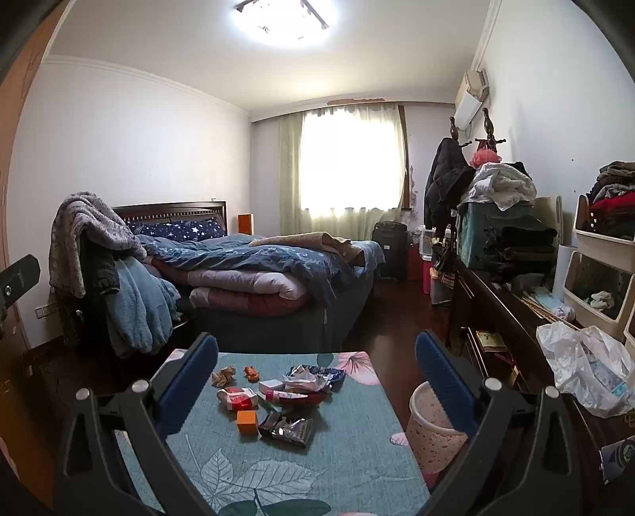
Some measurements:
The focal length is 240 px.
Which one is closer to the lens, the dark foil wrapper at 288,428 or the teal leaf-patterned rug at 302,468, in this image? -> the teal leaf-patterned rug
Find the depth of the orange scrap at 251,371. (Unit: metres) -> 0.54 m
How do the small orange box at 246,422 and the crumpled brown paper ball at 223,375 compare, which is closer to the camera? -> the small orange box
